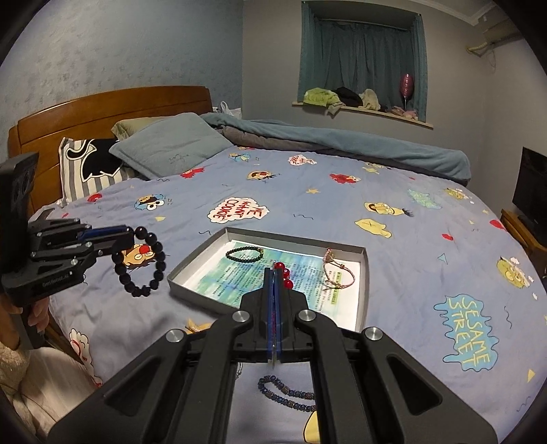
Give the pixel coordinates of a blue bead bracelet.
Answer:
[287, 393]

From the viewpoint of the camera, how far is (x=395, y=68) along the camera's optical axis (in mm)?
1798

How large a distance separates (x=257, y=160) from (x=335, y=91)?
1820mm

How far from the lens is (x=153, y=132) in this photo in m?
0.928

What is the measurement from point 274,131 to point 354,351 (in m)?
1.344

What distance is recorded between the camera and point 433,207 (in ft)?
1.865

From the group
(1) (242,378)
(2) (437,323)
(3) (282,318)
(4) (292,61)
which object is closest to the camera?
(3) (282,318)

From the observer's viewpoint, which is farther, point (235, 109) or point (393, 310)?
point (235, 109)

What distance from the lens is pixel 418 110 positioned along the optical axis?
1.602 meters

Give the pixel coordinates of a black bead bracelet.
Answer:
[140,261]

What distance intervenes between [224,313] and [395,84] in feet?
9.987

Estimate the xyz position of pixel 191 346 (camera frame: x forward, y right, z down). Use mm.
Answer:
(68, -31, 48)

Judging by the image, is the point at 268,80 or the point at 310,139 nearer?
the point at 310,139

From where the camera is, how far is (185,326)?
0.259m

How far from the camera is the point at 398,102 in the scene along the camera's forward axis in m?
2.026

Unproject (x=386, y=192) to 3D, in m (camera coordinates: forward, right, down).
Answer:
(0.689, 0.429, -0.118)

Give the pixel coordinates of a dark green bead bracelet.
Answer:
(244,254)

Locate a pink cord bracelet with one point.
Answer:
[333, 273]

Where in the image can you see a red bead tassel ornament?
[285,275]

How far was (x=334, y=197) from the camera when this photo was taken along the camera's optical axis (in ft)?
2.106

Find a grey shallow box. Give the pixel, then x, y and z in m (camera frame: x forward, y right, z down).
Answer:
(365, 283), at (0.283, 0.141, 0.090)

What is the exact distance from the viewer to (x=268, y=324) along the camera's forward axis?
3.05 inches

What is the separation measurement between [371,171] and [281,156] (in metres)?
0.470
